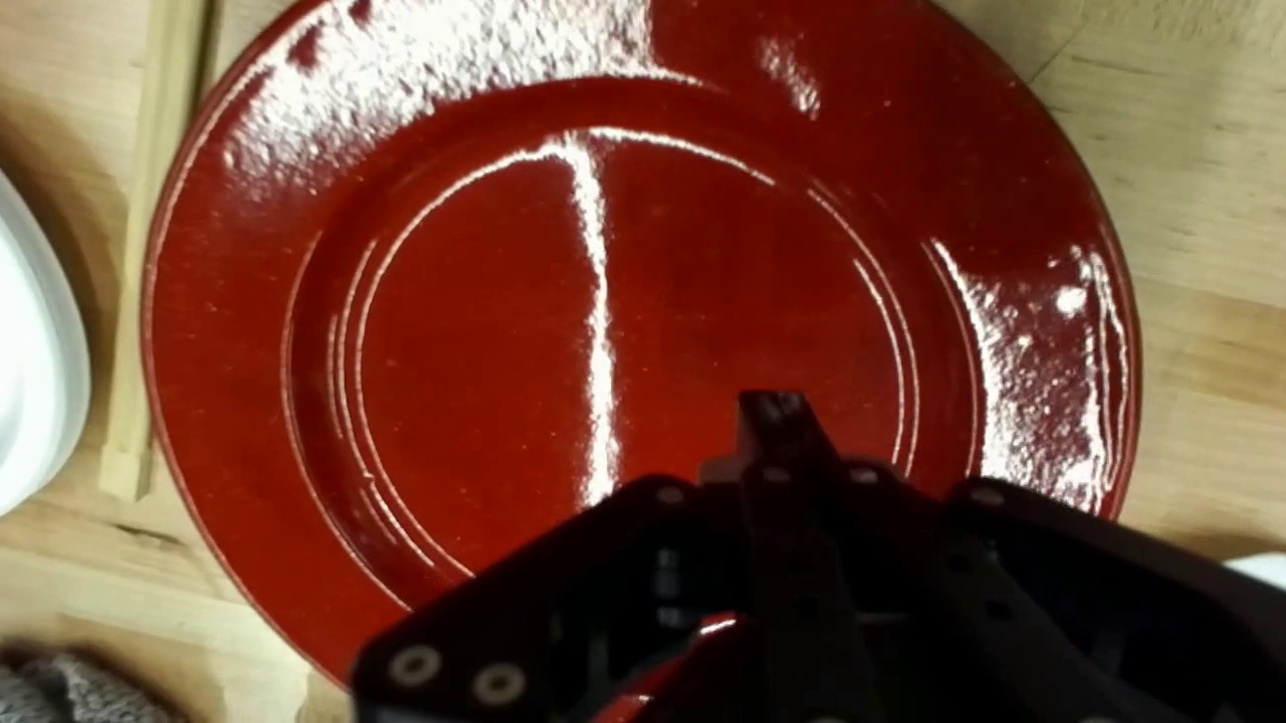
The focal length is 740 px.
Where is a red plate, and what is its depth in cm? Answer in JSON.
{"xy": [481, 332], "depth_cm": 20.8}
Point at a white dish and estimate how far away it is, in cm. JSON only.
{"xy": [45, 342], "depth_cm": 21.0}
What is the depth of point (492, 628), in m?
0.09
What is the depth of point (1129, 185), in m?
0.18
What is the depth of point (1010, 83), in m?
0.16
